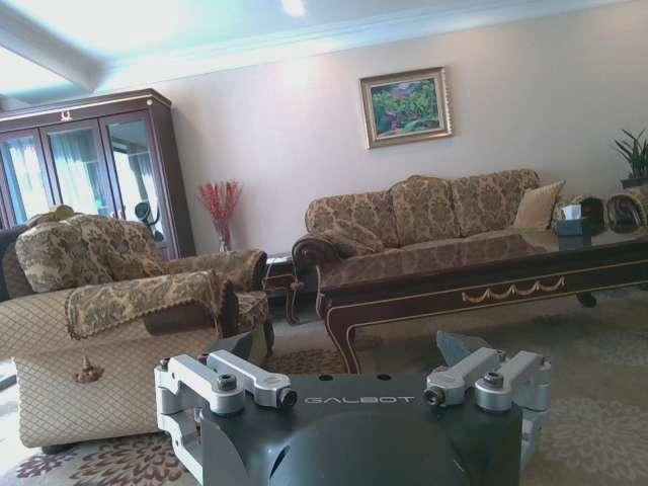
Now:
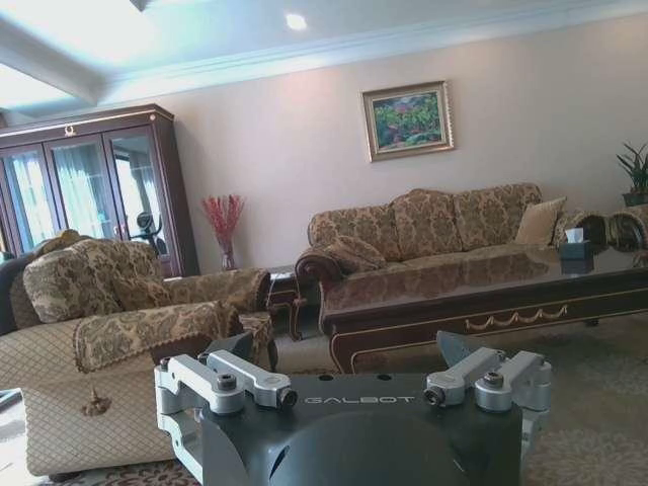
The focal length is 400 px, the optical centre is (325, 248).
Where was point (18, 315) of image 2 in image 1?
[11, 284]
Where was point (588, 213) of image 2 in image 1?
[586, 195]
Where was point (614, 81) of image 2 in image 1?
[612, 67]
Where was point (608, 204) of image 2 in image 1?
[606, 189]
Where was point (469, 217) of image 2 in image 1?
[467, 202]
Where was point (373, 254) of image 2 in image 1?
[370, 238]
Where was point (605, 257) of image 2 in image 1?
[604, 237]
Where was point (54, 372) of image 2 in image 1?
[46, 339]
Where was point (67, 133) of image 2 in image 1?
[63, 118]
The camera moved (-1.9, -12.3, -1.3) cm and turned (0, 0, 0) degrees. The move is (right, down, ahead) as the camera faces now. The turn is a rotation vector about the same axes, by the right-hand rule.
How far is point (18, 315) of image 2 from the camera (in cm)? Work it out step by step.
Match in image 1: (11, 284)
Lens distortion: small
With the camera's turn undone = (11, 284) rotated by (0, 0, 0) degrees = (11, 284)
Parallax in y = 284 - 315 = -31 px
Pixels from centre = 284 - 248 = 36 px
Depth = (focal length * move down - pixels from centre * move ahead) / parallax = (400 * (-12.3) - 36 * (-1.3)) / (-31) = (-4920 - (-46.8)) / (-31) = -4873.2 / (-31) = 157.2 cm
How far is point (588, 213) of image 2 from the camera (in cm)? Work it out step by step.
Match in image 1: (586, 195)
Lens distortion: small
With the camera's turn undone = (586, 195) rotated by (0, 0, 0) degrees = (586, 195)
Parallax in y = 195 - 213 = -18 px
Pixels from centre = 195 - 248 = -53 px
Depth = (focal length * move down - pixels from centre * move ahead) / parallax = (400 * (-12.3) - (-53) * (-1.3)) / (-18) = (-4920 - 68.9) / (-18) = -4988.9 / (-18) = 277.2 cm
